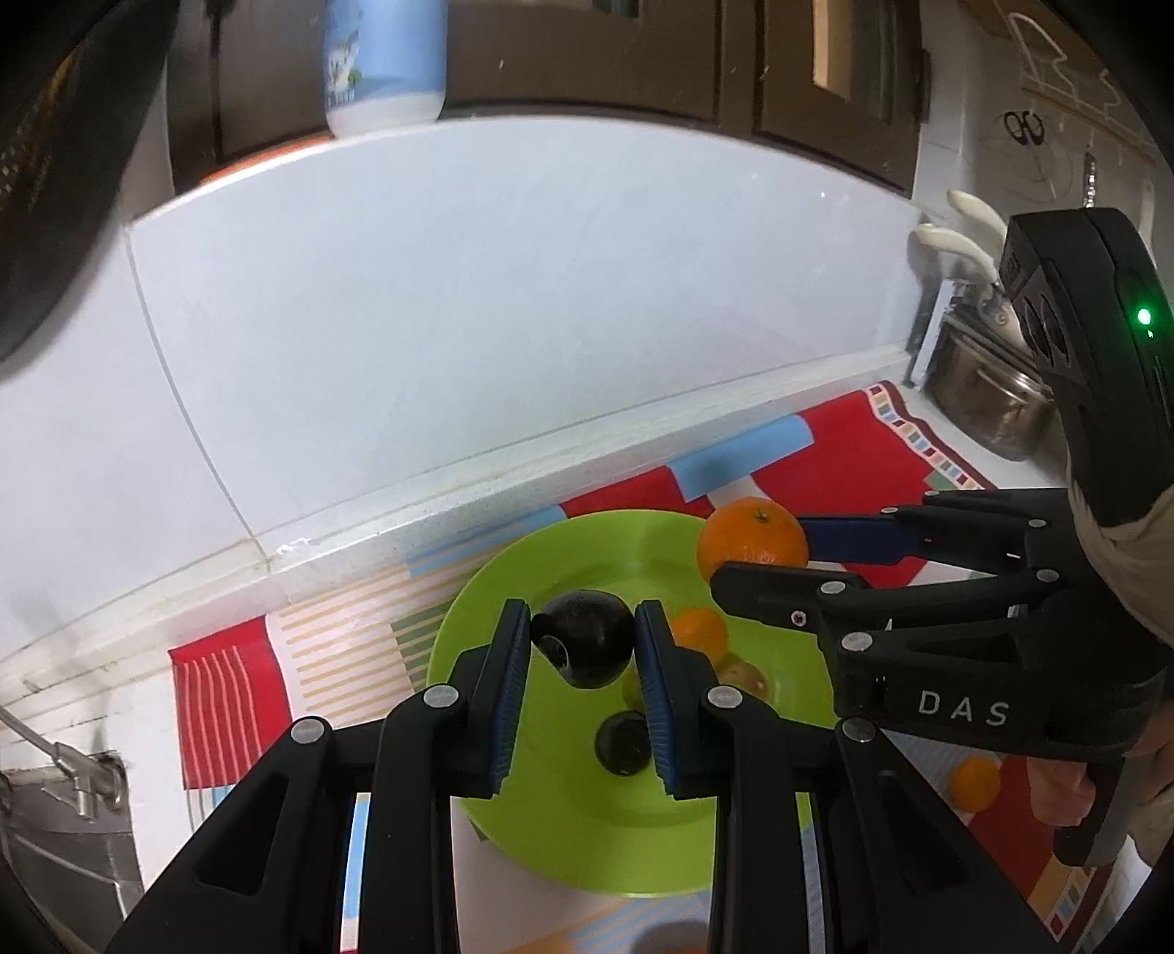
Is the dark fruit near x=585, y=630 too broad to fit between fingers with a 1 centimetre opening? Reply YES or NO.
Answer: YES
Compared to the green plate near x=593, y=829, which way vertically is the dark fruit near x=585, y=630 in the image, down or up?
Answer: up
